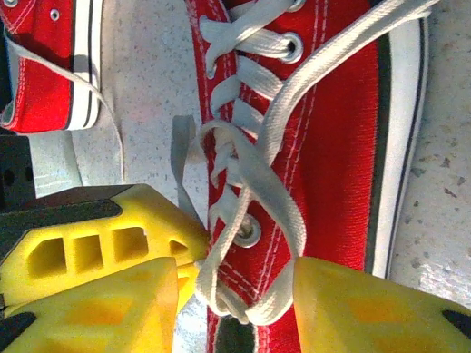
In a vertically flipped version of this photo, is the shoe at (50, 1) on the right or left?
left
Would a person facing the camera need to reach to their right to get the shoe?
yes
